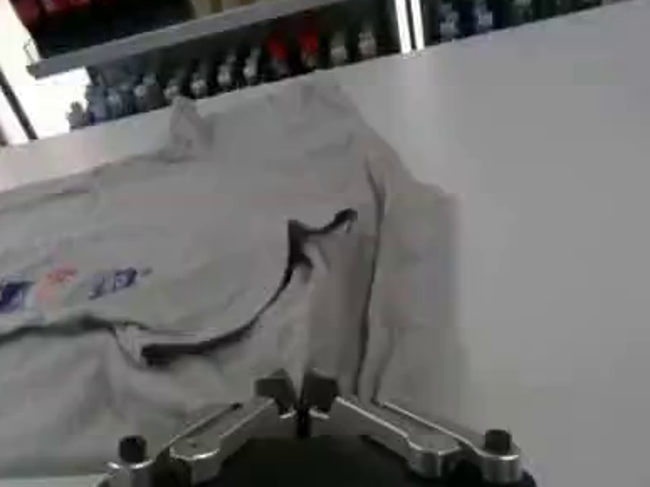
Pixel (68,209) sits 19.0 inches from the camera.
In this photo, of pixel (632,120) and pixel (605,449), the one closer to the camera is pixel (605,449).
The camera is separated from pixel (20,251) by 17.2 inches.
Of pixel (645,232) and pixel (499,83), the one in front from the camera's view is pixel (645,232).
